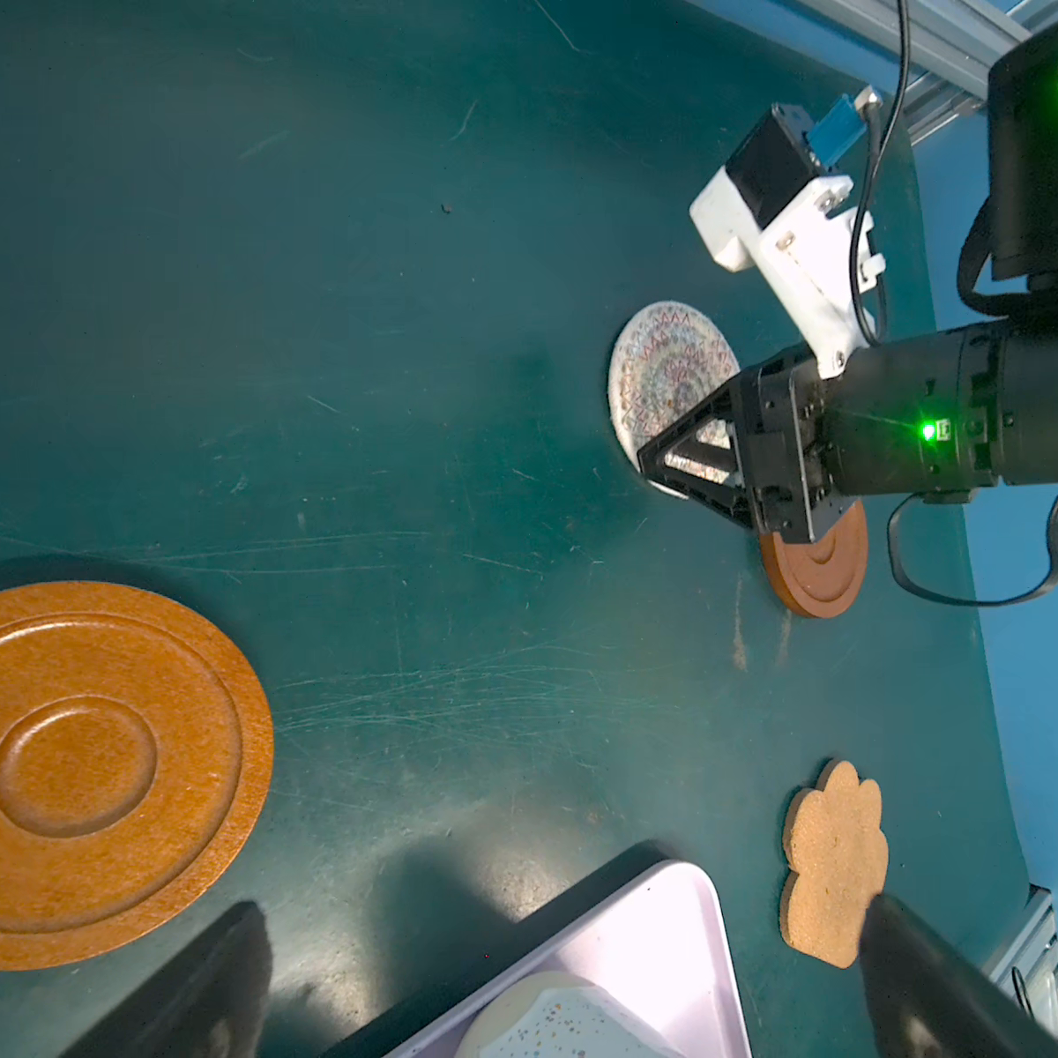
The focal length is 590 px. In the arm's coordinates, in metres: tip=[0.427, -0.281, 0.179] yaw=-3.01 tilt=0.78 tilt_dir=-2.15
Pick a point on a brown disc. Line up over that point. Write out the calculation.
Brown disc: at (48, 762)
Going straight down, the gripper lands at: (326, 765)
Gap right in the image ≈ -0.083 m
Gap up in the image ≈ 0.011 m
Image right, in the arm's axes = (cos(yaw), sin(yaw)) = (cos(-3.01), sin(-3.01)) = (-0.991, -0.131)
Image up, in the arm's axes = (-sin(yaw), cos(yaw)) = (0.131, -0.991)
Move = gap right · image right + gap up · image up = -0.083 · (-0.991, -0.131) + 0.011 · (0.131, -0.991) = (0.084, 0.000) m
Target = tip + move = (0.427, -0.281) + (0.084, 0.000) = (0.511, -0.281) m
Length of the move = √(0.084² + 0.000²) = 0.084 m
Already lined up (within 0.02 m)? 0.084 ≥ 0.02, so no
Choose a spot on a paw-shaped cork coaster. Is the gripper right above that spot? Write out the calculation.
Paw-shaped cork coaster: at (835, 843)
Going straight down, the gripper lands at: (326, 765)
Gap right in the image ≈ 0.327 m
Gap up in the image ≈ -0.082 m
Image right, in the arm's axes = (cos(yaw), sin(yaw)) = (cos(-3.01), sin(-3.01)) = (-0.991, -0.131)
Image up, in the arm's axes = (-sin(yaw), cos(yaw)) = (0.131, -0.991)
Move = gap right · image right + gap up · image up = 0.327 · (-0.991, -0.131) + (-0.082) · (0.131, -0.991) = (-0.335, 0.038) m
Target = tip + move = (0.427, -0.281) + (-0.335, 0.038) = (0.092, -0.243) m
Length of the move = √((-0.335)² + 0.038²) = 0.337 m
Lined up (within 0.02 m)? 0.337 ≥ 0.02, so no
